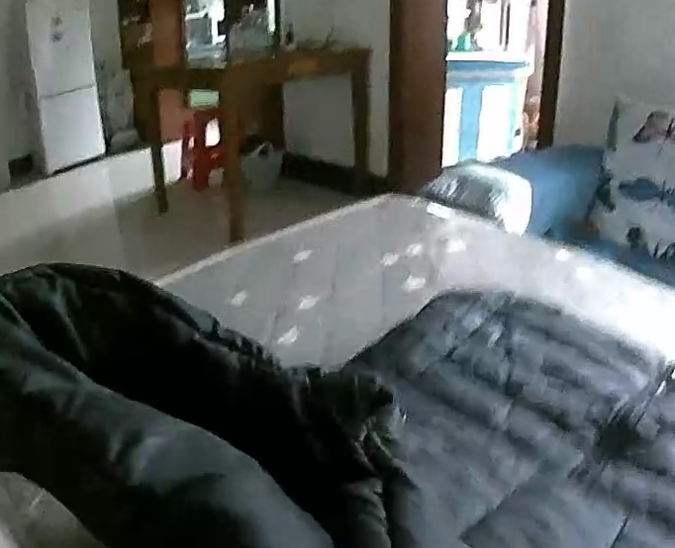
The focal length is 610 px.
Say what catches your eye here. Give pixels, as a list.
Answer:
- black puffer jacket (641, 485)

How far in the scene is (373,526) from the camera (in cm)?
9.3

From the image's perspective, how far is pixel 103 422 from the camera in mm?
91

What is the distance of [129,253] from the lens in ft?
8.334

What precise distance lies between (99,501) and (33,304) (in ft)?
0.184

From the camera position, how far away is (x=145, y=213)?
9.779 ft

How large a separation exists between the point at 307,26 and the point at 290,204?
3.122ft

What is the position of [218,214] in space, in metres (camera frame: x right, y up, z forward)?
(-0.564, 0.300, 2.871)

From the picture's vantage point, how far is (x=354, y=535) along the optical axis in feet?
0.300

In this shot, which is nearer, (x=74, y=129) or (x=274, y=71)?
(x=274, y=71)

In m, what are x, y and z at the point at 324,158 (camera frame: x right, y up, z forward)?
(-0.075, 0.602, 3.121)

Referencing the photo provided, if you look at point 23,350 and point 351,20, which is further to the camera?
point 351,20

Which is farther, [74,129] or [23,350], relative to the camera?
[74,129]

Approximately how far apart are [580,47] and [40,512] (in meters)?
2.110

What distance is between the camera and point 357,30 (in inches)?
108.04

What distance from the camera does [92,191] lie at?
3.421m

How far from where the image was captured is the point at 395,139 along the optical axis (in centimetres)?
279.6

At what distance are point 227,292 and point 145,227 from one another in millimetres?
2302
